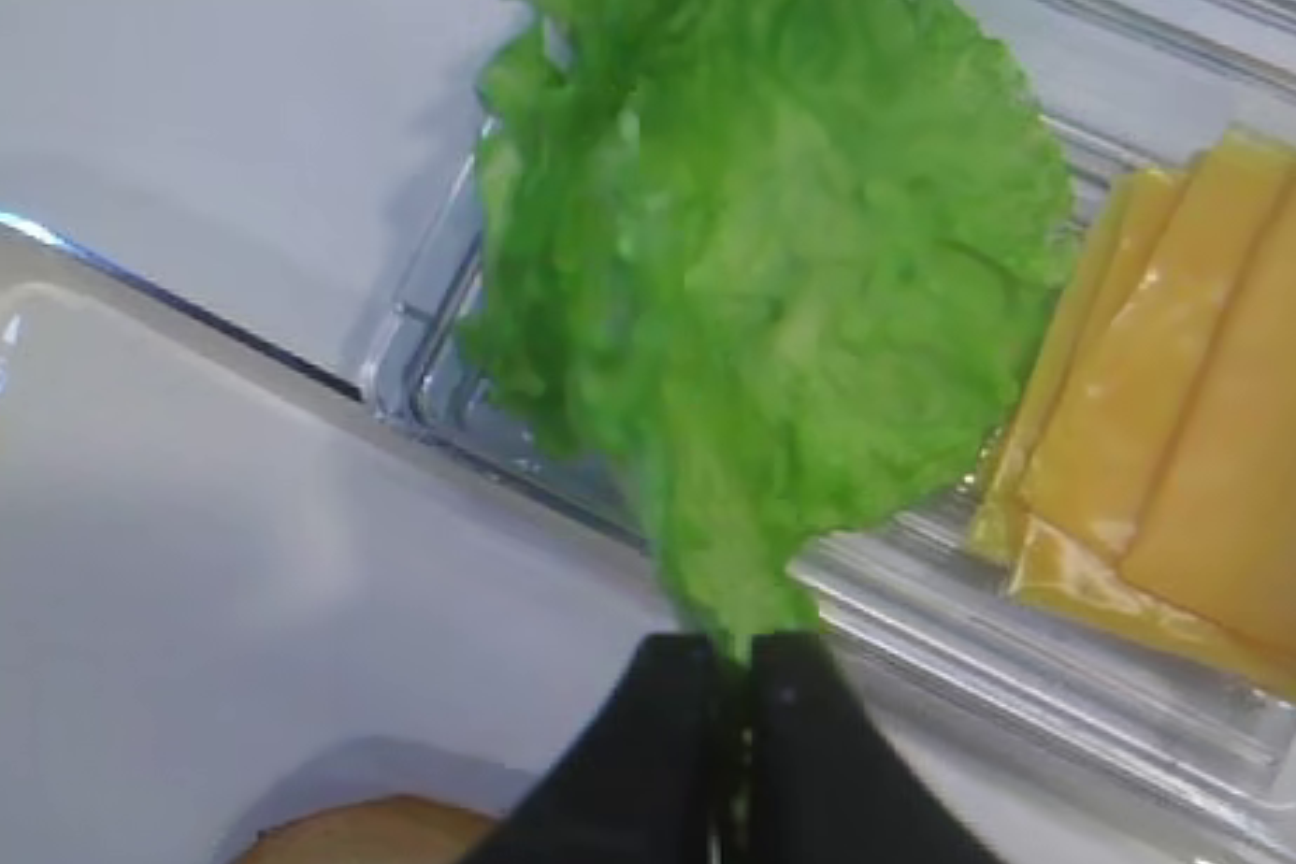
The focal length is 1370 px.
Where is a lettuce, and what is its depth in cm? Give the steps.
Location: (775, 192)
Edge pixels: (528, 421), (949, 0)
Apparent span = √((949 − 528)² + (421 − 0)²) = 595 px
True span ≈ 11.9 cm
Distance = focal length × true span ÷ apparent span = 1370 × 11.9 ÷ 595 = 27.4 cm
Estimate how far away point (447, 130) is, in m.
0.324
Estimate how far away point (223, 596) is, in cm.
31.5
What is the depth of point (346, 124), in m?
0.327
